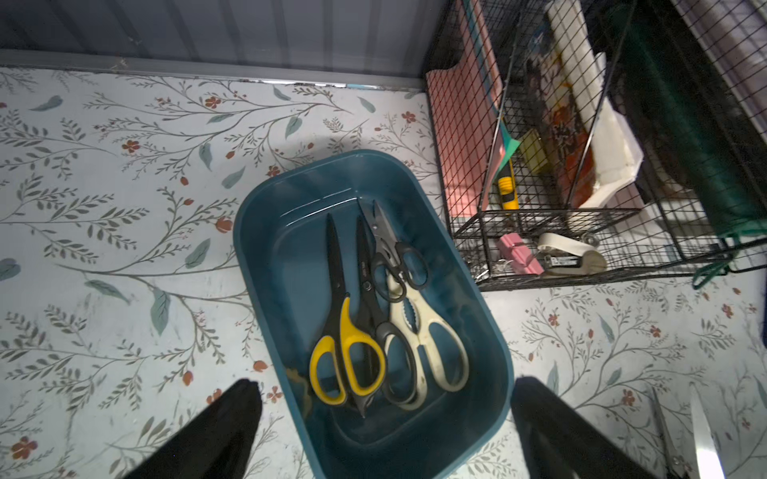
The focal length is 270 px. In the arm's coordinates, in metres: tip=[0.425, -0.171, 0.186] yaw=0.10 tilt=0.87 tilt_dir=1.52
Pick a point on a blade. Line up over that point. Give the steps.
Blade: pixel (334, 250)
Going straight down, the gripper lands at: (352, 371)
Error right in the picture ~ -0.023 m
Error up in the picture ~ 0.106 m
Picture right, in the arm's axes = (cos(yaw), sin(yaw)) = (cos(0.10), sin(0.10)) = (0.995, 0.100)
Picture up, in the arm's axes = (-sin(yaw), cos(yaw)) = (-0.100, 0.995)
Move = error right * picture right + error up * picture up = -0.023 * (0.995, 0.100) + 0.106 * (-0.100, 0.995) = (-0.033, 0.103) m
Goal = tip + move = (0.425, -0.171) + (-0.033, 0.103) = (0.392, -0.068) m
Distance to move = sqrt((-0.033)**2 + 0.103**2) = 0.108 m
Lined up to begin with (within 0.02 m)? 0.108 >= 0.02, so no
